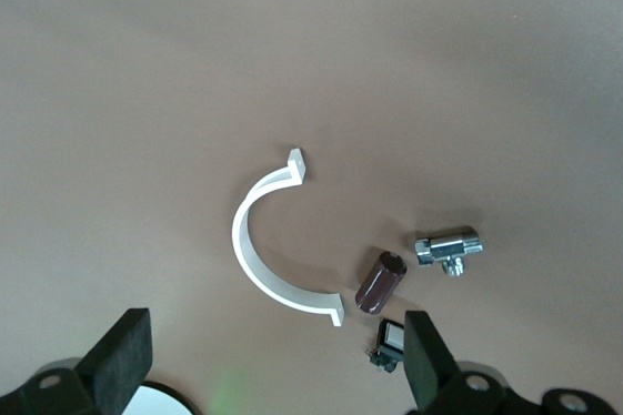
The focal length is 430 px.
Input: How far does the camera sit from the maroon cylinder?
Output: ~16.1 in
Input: Align with the maroon cylinder: left or right?
Output: Right
